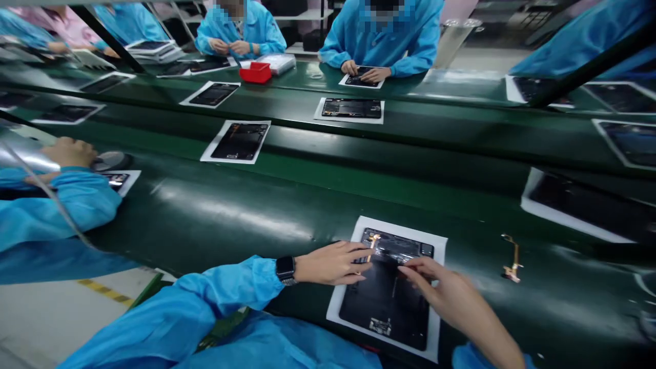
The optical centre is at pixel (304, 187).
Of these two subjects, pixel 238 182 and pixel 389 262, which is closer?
pixel 389 262

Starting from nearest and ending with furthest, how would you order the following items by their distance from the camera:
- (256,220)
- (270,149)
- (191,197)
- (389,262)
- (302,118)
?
(389,262)
(256,220)
(191,197)
(270,149)
(302,118)

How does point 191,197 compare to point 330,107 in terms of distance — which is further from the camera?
point 330,107

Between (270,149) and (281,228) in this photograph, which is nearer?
(281,228)

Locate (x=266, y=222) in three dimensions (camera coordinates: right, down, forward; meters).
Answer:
(-0.102, 0.124, 0.421)

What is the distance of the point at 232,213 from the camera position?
17.46 inches

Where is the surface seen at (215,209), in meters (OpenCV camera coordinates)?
(-0.258, 0.084, 0.456)

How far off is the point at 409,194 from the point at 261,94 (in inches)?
32.47

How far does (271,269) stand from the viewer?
0.309 m

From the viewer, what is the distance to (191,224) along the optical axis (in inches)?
17.23

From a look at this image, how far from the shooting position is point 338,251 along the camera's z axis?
1.062ft

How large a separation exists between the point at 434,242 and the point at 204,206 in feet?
1.977

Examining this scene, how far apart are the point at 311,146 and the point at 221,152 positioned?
318 mm

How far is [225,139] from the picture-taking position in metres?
0.597

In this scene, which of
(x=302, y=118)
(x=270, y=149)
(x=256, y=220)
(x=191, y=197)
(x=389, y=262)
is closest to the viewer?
(x=389, y=262)

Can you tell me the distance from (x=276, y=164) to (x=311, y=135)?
0.199m

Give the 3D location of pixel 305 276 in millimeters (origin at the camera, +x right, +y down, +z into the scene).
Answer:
(2, 223, 300)

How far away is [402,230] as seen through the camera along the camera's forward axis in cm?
38.3

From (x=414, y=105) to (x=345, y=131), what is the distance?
32.4 centimetres

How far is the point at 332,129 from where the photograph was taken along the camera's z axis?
23.23 inches

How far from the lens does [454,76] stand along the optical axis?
715 mm

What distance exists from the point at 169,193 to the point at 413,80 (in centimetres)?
117.2

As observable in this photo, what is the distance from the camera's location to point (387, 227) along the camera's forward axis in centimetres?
38.8
